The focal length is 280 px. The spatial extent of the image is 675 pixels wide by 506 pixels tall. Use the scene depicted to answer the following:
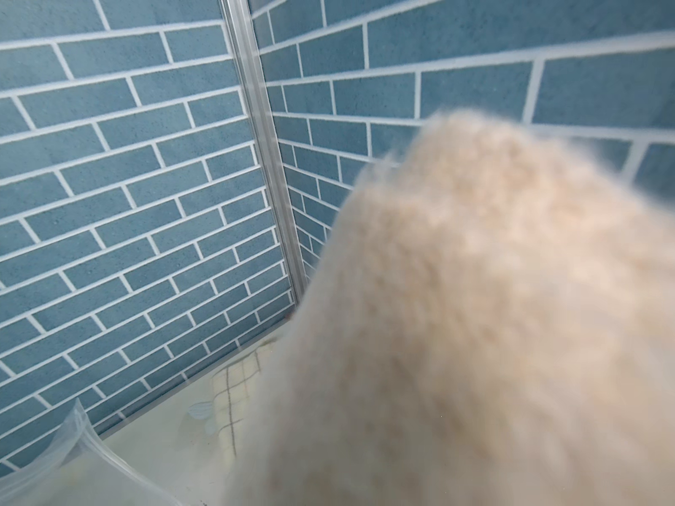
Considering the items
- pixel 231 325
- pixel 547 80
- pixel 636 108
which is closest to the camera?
pixel 636 108

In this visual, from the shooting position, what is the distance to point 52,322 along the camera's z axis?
1.342 feet

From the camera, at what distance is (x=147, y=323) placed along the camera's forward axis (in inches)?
19.55

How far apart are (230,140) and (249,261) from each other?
0.721ft

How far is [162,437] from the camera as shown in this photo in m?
0.483

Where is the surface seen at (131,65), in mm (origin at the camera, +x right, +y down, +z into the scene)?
(-278, -235, 369)

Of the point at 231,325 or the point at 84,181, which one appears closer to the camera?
the point at 84,181

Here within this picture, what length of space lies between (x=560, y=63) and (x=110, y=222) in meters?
0.540

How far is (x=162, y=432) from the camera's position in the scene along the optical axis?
489mm

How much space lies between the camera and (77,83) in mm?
343

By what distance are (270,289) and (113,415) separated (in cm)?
38.4

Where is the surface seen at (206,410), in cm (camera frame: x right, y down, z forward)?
(-25.4, 28.4, 51.8)

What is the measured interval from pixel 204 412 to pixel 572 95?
0.641 m

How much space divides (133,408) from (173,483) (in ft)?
0.649

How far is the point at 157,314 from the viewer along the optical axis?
502 mm

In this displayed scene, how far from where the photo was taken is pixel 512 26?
0.209 m

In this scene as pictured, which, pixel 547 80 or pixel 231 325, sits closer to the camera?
pixel 547 80

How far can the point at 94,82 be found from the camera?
35.2cm

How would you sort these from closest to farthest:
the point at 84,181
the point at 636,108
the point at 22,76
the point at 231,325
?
the point at 636,108
the point at 22,76
the point at 84,181
the point at 231,325

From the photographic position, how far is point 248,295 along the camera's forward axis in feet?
1.986

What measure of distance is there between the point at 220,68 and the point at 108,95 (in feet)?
0.517

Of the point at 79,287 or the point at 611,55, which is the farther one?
the point at 79,287

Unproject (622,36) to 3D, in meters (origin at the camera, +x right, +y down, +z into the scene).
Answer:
(0.154, -0.111, 0.173)
